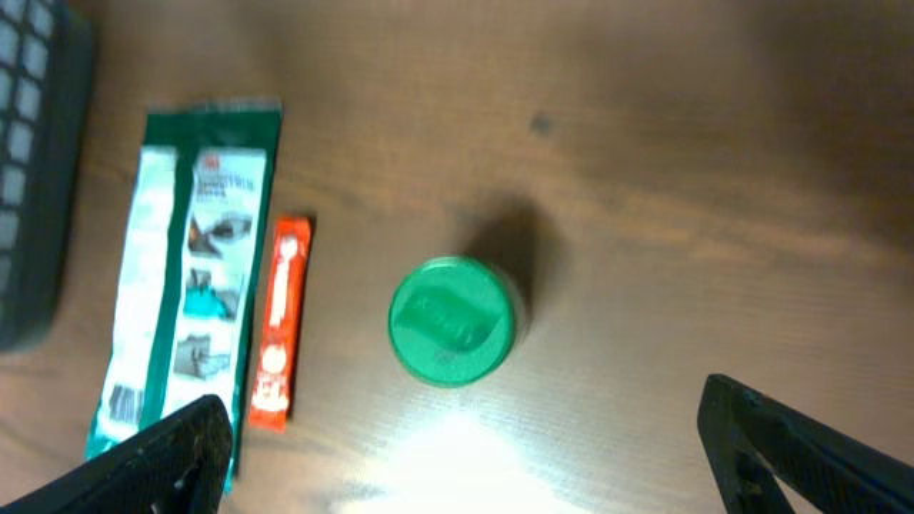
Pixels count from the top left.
Operator: If the small orange-edged packet @ (272, 399) were pushed straight toward the green lid, which way would it move from the camera's view, right or left? Format: JSON
Robot: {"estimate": "right"}
Operator: If a printer prints this photo starting from its bottom edge, which of the green lid or the small orange-edged packet @ (272, 399) gets printed first? Format: JSON
Robot: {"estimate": "the small orange-edged packet"}
Operator: If a cloth were dragged sideways across the view toward the right, which would be the final one it met, the small orange-edged packet @ (272, 399) or the green lid? Format: JSON
Robot: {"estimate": "the green lid"}
